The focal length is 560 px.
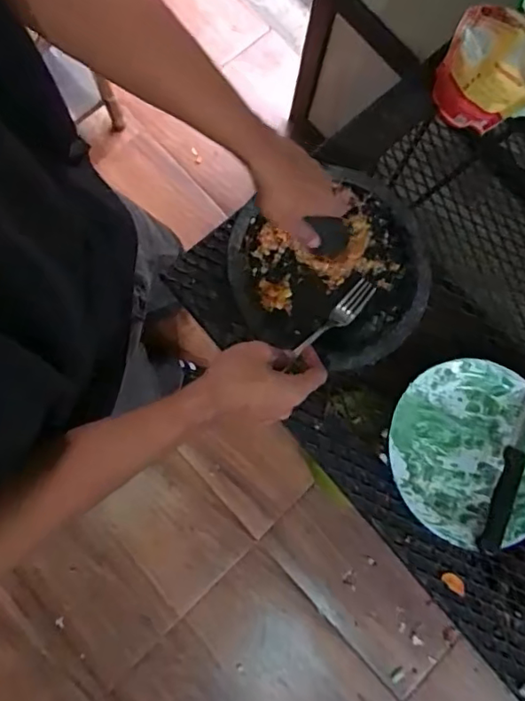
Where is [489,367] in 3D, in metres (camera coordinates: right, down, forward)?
(0.283, 0.019, 0.699)

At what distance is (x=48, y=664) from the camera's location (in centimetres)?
145.9

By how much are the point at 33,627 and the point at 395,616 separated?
86.8 centimetres

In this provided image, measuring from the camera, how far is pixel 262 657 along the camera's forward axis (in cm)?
140.3

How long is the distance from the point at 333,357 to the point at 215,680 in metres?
1.071

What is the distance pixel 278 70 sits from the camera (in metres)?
1.583

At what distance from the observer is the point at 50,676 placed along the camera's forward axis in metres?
1.459

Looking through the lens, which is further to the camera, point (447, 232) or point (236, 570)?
point (236, 570)

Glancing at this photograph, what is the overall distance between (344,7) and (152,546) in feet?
4.186

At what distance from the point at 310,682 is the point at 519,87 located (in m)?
1.342

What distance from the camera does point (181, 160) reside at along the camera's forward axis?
4.970 feet

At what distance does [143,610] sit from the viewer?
1451 millimetres

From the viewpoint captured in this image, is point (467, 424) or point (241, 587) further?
point (241, 587)

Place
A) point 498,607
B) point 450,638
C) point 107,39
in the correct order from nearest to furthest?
1. point 107,39
2. point 498,607
3. point 450,638

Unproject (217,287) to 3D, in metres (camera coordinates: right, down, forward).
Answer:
(-0.056, -0.080, 0.698)

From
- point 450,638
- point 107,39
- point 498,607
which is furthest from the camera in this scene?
point 450,638

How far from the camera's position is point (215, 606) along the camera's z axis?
4.726ft

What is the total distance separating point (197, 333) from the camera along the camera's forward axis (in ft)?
4.826

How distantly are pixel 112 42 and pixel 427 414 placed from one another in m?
0.544

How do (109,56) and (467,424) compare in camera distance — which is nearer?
(109,56)

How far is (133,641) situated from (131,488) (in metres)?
0.368

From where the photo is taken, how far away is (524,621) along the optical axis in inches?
26.90

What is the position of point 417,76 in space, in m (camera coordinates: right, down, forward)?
(0.288, -0.508, 0.983)
